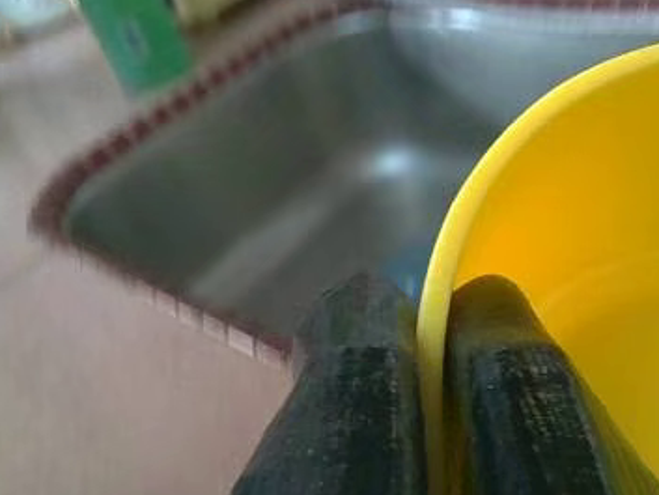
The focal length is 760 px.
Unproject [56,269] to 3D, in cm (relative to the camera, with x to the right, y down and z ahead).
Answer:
(-15.6, 1.3, 43.8)

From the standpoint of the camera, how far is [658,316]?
0.449 feet

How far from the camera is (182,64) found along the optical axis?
2.002ft

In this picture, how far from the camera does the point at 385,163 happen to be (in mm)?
680

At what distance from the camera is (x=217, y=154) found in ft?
2.000

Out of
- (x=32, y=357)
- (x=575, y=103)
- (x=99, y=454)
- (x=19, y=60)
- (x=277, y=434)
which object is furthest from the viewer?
(x=19, y=60)

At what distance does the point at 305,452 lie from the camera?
0.206 ft

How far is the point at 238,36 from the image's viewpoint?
651 millimetres

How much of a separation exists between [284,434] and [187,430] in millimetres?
247

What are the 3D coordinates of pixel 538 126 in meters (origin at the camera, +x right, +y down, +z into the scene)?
(0.025, -0.015, 0.090)

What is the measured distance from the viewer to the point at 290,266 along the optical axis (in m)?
0.638

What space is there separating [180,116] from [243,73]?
0.067 m

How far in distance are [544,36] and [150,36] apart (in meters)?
0.294

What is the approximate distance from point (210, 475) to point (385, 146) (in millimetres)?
444

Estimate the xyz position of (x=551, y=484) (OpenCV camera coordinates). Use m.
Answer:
(0.018, 0.019, 0.060)

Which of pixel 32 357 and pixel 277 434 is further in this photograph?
pixel 32 357

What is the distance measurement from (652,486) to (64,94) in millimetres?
689

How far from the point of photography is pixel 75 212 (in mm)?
525

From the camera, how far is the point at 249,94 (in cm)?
61.6

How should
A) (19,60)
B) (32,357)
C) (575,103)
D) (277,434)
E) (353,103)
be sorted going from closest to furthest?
(277,434) → (575,103) → (32,357) → (353,103) → (19,60)

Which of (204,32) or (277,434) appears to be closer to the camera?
(277,434)

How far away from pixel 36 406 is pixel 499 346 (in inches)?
12.48

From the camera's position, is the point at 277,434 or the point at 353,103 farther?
the point at 353,103
